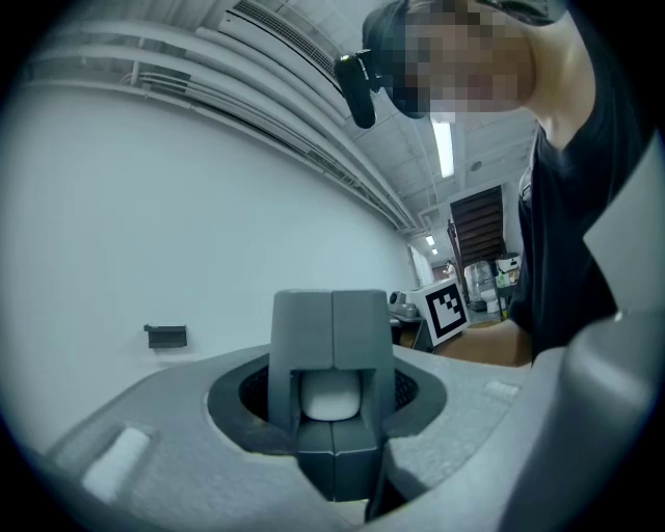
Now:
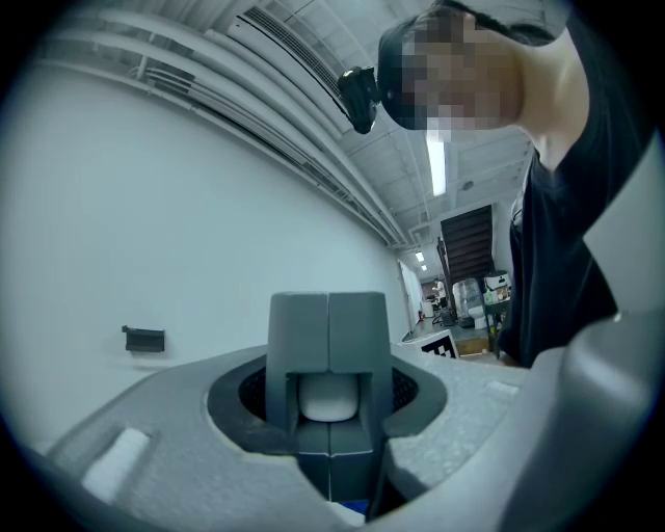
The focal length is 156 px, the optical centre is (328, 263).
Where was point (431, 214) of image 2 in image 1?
[440, 196]
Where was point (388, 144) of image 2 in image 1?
[392, 127]
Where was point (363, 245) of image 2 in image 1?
[372, 231]
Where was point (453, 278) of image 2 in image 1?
[464, 262]
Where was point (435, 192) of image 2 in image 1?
[444, 174]
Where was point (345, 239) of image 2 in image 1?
[354, 226]
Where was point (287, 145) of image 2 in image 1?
[290, 135]
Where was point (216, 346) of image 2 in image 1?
[237, 337]
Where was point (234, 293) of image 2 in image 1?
[251, 285]
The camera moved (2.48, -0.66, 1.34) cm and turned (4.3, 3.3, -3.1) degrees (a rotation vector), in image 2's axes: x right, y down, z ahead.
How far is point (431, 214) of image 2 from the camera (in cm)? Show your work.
Match in image 1: (440, 196)
Lens distortion: too large to triangulate
Depth ≈ 284.9 cm
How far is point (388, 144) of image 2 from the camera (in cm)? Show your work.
Match in image 1: (392, 127)
Lens distortion: too large to triangulate
Depth ≈ 151.3 cm
